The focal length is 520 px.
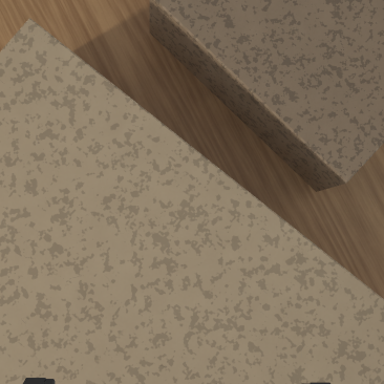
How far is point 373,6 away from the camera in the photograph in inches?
10.48

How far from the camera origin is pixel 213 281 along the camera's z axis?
23.3cm

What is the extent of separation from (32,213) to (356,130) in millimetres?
160

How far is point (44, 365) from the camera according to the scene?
0.732 ft

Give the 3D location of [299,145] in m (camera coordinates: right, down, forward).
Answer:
(0.054, -0.024, 0.264)

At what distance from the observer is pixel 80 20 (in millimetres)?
302

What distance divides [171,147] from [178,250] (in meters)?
0.047

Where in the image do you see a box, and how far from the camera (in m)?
[110, 274], 0.229 m

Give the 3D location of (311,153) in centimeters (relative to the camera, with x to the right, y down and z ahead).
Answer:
(6.0, -1.9, 26.1)

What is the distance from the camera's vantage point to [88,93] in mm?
236

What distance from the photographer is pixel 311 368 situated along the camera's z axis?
9.16 inches

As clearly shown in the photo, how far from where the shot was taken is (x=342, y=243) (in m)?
0.303

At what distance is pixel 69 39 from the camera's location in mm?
300
